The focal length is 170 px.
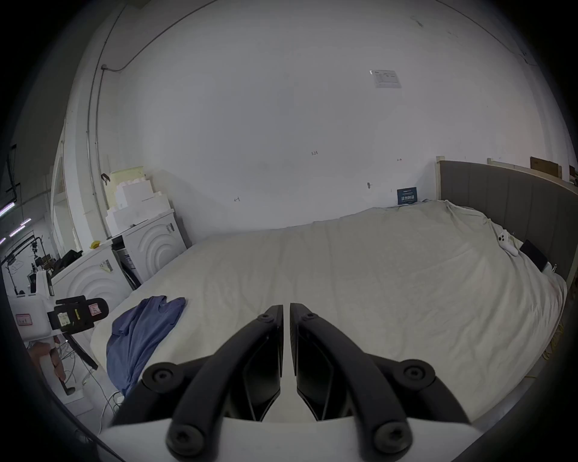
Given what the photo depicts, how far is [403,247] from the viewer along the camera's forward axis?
596 millimetres

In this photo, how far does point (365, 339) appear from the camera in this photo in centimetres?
31.8

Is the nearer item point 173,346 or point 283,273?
point 173,346

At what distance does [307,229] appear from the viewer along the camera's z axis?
1.044m

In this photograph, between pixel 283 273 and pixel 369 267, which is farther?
pixel 283 273

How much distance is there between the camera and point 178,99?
3.303 feet

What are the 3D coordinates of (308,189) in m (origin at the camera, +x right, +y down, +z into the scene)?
(0.134, -0.294, 1.185)

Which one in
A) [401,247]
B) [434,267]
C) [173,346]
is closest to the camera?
[173,346]

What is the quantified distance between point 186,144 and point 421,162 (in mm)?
1890

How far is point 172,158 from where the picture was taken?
1.220 meters

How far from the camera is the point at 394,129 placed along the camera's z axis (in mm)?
933

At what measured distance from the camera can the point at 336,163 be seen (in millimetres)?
1092

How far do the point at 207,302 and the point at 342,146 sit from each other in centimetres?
118.1

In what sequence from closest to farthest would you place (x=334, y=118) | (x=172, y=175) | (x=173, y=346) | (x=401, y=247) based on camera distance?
(x=173, y=346), (x=401, y=247), (x=334, y=118), (x=172, y=175)

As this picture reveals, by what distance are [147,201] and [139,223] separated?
21.6cm

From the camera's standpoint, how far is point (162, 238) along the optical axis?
111.1 centimetres

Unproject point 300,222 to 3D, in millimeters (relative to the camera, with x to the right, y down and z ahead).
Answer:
(85, -70, 1276)

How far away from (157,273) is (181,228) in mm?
703

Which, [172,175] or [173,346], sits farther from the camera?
[172,175]

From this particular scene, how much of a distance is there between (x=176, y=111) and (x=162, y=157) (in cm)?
45.2

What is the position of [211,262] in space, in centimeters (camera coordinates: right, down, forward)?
(-43.5, 17.2, 88.3)

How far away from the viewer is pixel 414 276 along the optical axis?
0.439 meters

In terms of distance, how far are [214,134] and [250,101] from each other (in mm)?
370
